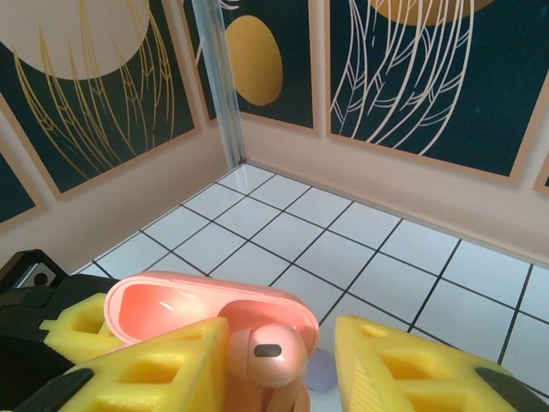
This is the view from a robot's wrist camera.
[request] Does point (84, 312) fall at a range of less than 2 inches from the camera? Reply YES or NO.
[reply] NO.
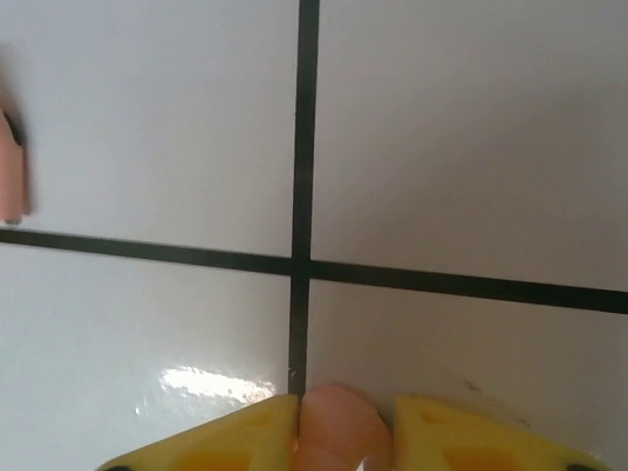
[request] Does point (6, 155) fall at a range of less than 6 inches from the camera? Reply YES or NO.
[reply] YES.
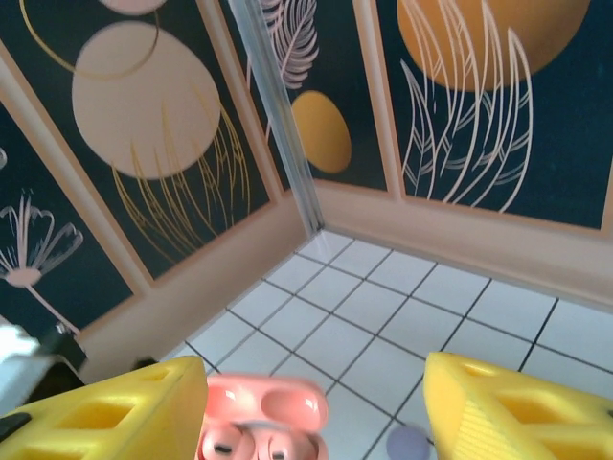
[request] Does point (571, 80) fall at a range of less than 30 inches from the camera? Reply YES or NO.
[reply] YES.
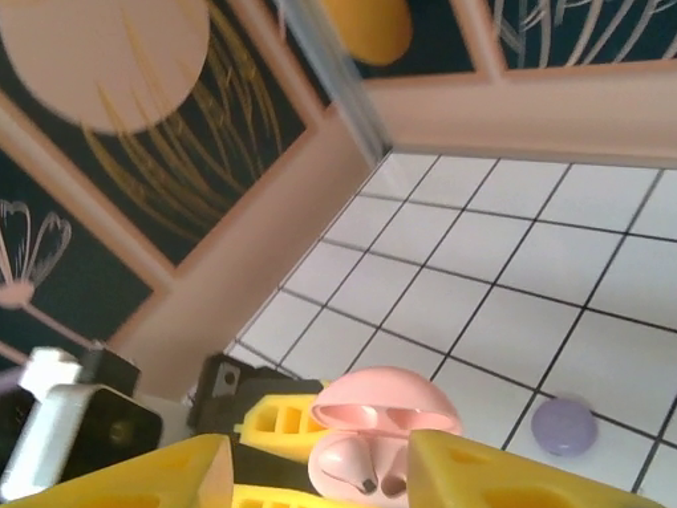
[request] Does point (320, 243) fall at a range of less than 50 inches from the camera? Reply YES or NO.
[reply] YES.
